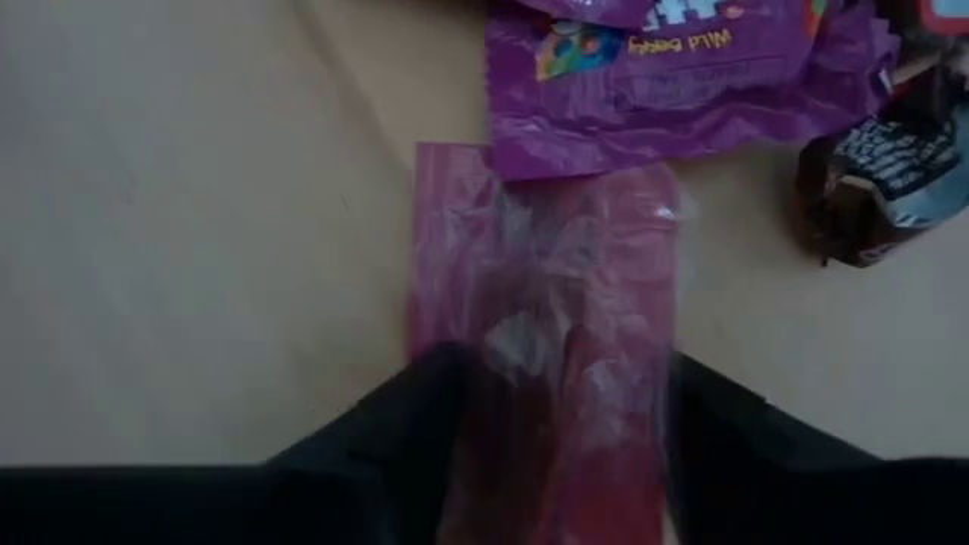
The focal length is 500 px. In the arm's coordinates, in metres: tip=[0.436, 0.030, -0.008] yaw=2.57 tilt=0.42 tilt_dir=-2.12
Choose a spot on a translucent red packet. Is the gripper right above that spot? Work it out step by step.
Translucent red packet: pixel (553, 309)
Going straight down, the gripper lands at: (536, 359)
Gap right in the picture: about 0.001 m
Gap up in the picture: about 0.011 m
Picture right, in the arm's axes = (cos(yaw), sin(yaw)) = (cos(2.57), sin(2.57)) = (-0.841, 0.541)
Picture up, in the arm's axes = (-sin(yaw), cos(yaw)) = (-0.541, -0.841)
Move = gap right * picture right + gap up * picture up = 0.001 * (-0.841, 0.541) + 0.011 * (-0.541, -0.841) = (-0.007, -0.009) m
Goal = tip + move = (0.436, 0.030) + (-0.007, -0.009) = (0.429, 0.021) m
Distance to move = sqrt((-0.007)^2 + (-0.009)^2) = 0.011 m
Lined up (within 0.02 m)? 0.011 < 0.02, so yes
